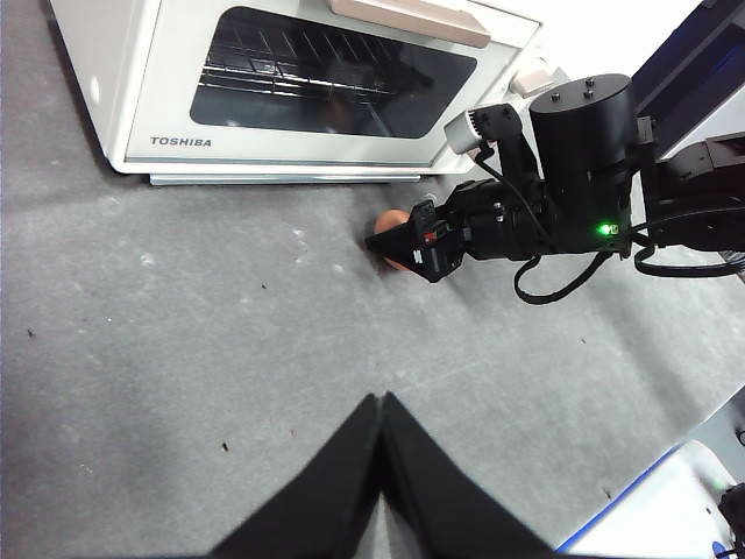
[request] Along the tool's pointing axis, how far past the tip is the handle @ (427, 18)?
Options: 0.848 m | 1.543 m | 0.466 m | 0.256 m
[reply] 0.256 m
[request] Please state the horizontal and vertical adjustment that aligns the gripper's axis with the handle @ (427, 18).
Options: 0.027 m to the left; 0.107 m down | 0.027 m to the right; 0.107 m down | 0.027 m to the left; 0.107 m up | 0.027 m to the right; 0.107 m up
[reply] 0.027 m to the right; 0.107 m up
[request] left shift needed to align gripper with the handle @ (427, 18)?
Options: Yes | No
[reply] No
